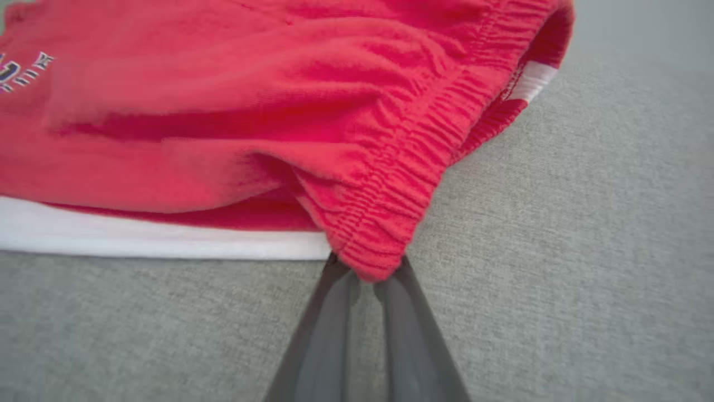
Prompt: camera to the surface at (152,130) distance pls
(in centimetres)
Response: Depth: 10.4 cm.

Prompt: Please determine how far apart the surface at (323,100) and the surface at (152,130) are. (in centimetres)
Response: Around 7.1 cm.

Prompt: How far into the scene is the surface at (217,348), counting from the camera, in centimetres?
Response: I'd estimate 9.0 cm.

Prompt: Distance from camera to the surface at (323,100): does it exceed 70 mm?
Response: yep

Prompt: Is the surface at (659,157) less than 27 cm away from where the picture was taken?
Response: yep

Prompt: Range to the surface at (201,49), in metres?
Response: Its depth is about 0.119 m.

